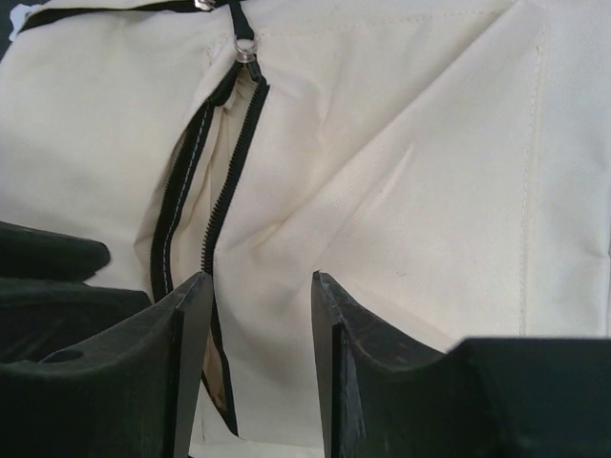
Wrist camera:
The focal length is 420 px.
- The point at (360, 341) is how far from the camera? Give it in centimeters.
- That's 8.3 centimeters.
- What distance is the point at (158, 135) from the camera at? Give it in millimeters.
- 270 millimeters from the camera.
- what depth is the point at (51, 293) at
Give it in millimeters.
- Estimated at 133 millimeters.
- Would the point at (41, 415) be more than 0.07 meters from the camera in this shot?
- no
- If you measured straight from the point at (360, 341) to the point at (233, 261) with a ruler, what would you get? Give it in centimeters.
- Just about 13.1 centimeters.
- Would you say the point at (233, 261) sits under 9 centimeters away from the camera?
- no
